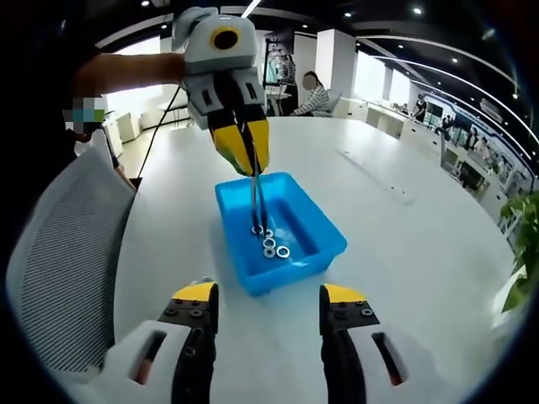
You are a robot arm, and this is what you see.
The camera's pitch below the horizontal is 39°.
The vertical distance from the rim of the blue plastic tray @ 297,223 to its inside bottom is 5.1 cm.
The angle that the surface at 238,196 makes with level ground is 84°.
